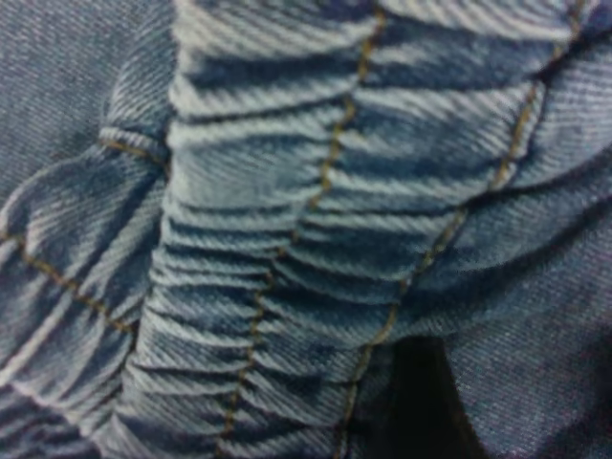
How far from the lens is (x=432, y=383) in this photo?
99 millimetres

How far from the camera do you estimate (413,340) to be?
4.41 inches

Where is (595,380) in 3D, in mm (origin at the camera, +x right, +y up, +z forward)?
(59, -30, 124)

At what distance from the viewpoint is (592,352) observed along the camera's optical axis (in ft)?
0.39

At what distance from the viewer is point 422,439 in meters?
0.08

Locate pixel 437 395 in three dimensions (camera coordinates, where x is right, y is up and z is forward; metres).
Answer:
(0.020, -0.026, 0.096)

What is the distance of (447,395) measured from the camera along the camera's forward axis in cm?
9.6

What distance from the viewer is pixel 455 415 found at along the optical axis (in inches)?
3.54

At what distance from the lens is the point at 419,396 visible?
0.314ft

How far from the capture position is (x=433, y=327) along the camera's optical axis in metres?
0.11

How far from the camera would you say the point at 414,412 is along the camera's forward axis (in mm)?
91
